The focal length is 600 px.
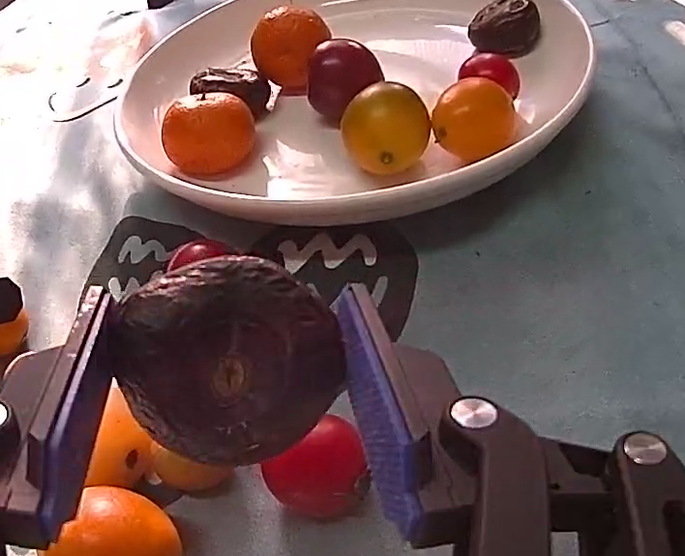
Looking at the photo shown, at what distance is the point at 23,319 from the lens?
23.0 cm

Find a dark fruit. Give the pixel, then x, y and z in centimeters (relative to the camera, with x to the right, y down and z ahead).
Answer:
[231, 367], at (-2.0, 1.7, 10.7)

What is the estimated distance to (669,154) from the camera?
0.790 feet

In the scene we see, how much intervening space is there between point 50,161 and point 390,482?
32.5 centimetres

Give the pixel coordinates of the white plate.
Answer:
(550, 111)

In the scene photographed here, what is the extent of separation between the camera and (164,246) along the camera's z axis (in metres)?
0.261

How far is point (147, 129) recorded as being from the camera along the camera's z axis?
0.960ft

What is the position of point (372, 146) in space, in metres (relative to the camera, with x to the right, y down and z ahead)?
(0.013, -0.053, 0.239)

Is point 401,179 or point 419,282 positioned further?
point 401,179

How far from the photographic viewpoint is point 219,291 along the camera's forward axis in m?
0.108

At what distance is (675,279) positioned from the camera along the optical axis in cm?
19.9

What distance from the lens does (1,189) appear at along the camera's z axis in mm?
317

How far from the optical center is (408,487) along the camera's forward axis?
0.242 feet

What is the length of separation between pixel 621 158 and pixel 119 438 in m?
0.230

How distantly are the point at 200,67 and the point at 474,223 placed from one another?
21.5cm

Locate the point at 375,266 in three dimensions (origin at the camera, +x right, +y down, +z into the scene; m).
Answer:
(0.013, -0.004, 0.232)

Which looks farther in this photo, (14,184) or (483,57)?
(14,184)

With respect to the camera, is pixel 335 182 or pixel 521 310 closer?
pixel 521 310

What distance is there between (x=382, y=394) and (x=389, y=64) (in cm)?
27.8
